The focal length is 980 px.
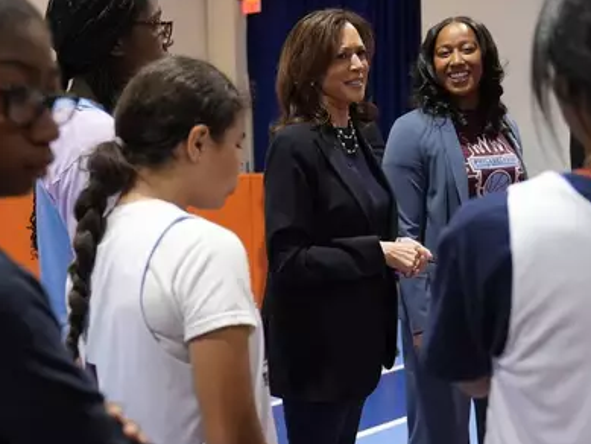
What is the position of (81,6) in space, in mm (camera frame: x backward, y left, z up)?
(-2098, 456, 457)

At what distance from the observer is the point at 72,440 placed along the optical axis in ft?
3.01

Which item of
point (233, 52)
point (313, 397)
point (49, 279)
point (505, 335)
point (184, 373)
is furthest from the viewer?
point (233, 52)

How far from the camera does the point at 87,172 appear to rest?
1817 mm

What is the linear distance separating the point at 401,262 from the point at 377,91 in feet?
20.3

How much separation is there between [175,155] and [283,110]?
45.5 inches

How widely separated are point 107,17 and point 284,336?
93cm

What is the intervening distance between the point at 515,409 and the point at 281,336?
4.76 ft

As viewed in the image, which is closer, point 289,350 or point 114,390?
point 114,390

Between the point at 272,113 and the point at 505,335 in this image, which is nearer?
the point at 505,335

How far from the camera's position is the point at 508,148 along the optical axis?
9.87ft

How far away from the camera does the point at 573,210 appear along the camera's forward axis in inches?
42.1

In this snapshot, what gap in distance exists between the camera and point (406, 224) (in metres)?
2.92

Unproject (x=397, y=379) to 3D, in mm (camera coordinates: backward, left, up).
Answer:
(-5458, -572, -883)

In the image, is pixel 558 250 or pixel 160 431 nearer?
pixel 558 250

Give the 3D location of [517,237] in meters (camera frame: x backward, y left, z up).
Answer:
(-1.07, -0.24, -0.02)

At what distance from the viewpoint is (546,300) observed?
107cm

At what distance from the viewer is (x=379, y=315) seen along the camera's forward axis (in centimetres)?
259

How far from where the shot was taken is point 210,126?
1616mm

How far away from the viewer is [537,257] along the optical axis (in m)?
1.06

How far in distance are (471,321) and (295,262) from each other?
1.37 m

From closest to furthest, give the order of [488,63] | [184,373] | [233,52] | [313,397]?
1. [184,373]
2. [313,397]
3. [488,63]
4. [233,52]

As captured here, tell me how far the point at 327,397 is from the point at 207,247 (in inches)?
45.4
